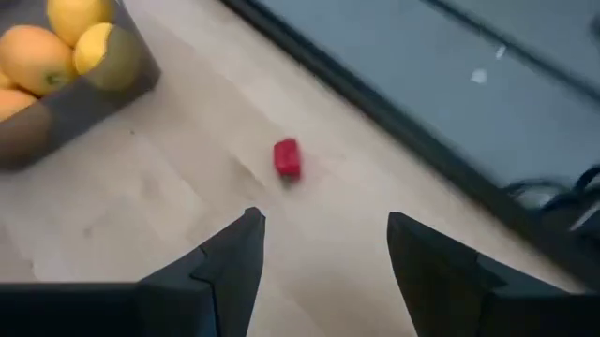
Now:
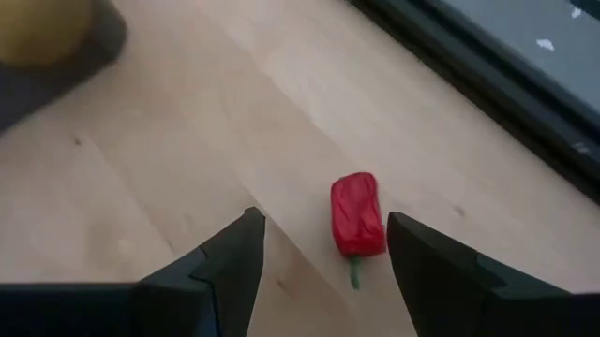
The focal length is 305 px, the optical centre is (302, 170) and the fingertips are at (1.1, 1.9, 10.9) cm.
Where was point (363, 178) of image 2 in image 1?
[290, 140]
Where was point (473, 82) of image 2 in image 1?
[354, 100]
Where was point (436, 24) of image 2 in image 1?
[330, 68]
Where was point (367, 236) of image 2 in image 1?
[291, 165]
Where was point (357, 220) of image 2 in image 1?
[286, 158]
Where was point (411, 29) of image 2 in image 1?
[318, 70]
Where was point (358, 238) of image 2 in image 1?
[286, 166]
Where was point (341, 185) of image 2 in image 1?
[279, 145]
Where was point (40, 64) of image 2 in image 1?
[115, 89]
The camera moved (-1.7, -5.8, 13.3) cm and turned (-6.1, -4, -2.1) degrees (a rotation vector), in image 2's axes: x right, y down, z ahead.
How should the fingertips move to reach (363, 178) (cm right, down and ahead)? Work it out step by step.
Same point in image 1: (290, 140)
Lens distortion: small
With the camera's turn undone = (290, 140) rotated by (6.1, 4, 2.1) degrees = (313, 107)
Disparity in y = 107 - 178 = -71 px
Pixels from centre = 107 - 170 = -63 px
Depth = (focal length · move down - pixels from centre · move ahead) / disparity = (305 · (-5.8) - (-63) · 13.3) / (-71) = (-1769 - (-837.9)) / (-71) = -931.1 / (-71) = 13.1 cm
Right of the camera = (x - centre x) · depth / focal length = (363 - 302) · 13.1 / 305 = 2.6 cm
Down from the camera = (y - centre y) · depth / focal length = (178 - 170) · 13.1 / 305 = 0.3 cm
Offset = (right, down, depth) - fingertips = (2.6, 0.3, 13.1) - (1.1, 1.9, 10.9) = (1.5, -1.6, 2.2) cm
Between the fingers? no
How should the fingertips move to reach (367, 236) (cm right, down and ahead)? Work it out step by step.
Same point in image 1: (291, 165)
Lens distortion: small
With the camera's turn undone = (291, 165) rotated by (6.1, 4, 2.1) degrees = (313, 132)
Disparity in y = 132 - 236 = -104 px
Pixels from centre = 132 - 170 = -38 px
Depth = (focal length · move down - pixels from centre · move ahead) / disparity = (305 · (-5.8) - (-38) · 13.3) / (-104) = (-1769 - (-505.4)) / (-104) = -1263.6 / (-104) = 12.1 cm
Right of the camera = (x - centre x) · depth / focal length = (367 - 302) · 12.1 / 305 = 2.6 cm
Down from the camera = (y - centre y) · depth / focal length = (236 - 170) · 12.1 / 305 = 2.6 cm
Offset = (right, down, depth) - fingertips = (2.6, 2.6, 12.1) - (1.1, 1.9, 10.9) = (1.5, 0.7, 1.2) cm
Between the fingers? maybe
